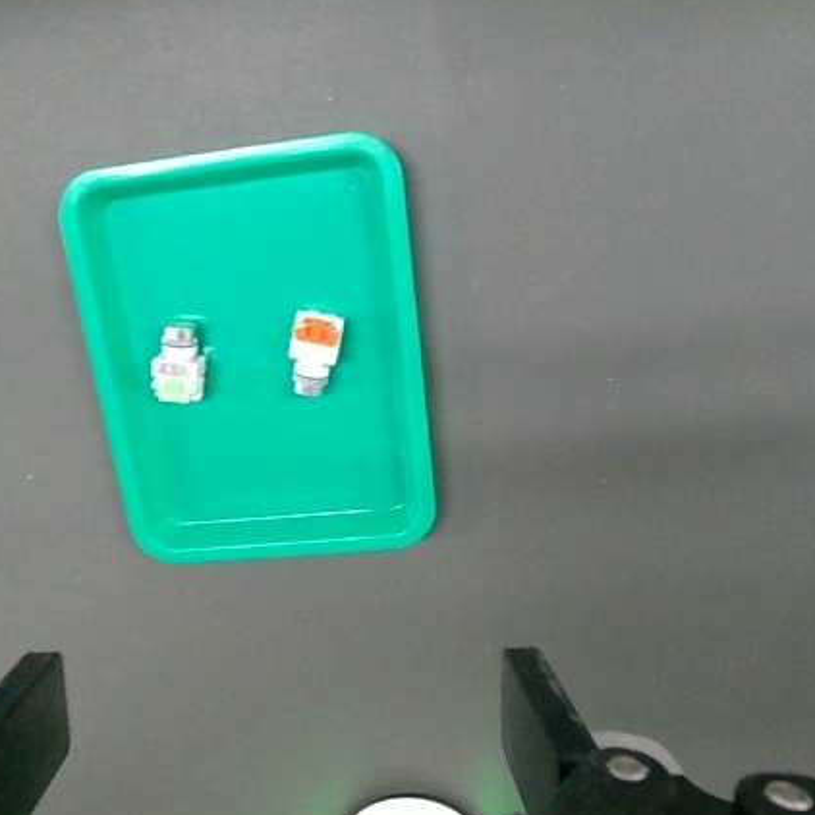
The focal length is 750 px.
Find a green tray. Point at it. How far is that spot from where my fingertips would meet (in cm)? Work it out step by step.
Where the fingertips would meet: at (287, 700), depth ≈ 16.4 cm
Green tray: at (232, 240), depth ≈ 59.2 cm
Ahead = object depth - fingertip depth = 59.2 - 16.4 = 42.8 cm
Right of the fingertips ≈ -7.0 cm
Down from the fingertips ≈ -20.2 cm
Distance = sqrt(ahead^2 + right^2 + down^2) = sqrt(42.8^2 + (-7.0)^2 + (-20.2)^2) = 47.8 cm
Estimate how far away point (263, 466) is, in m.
0.65
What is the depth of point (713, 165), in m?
0.54
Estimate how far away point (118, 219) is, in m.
0.60
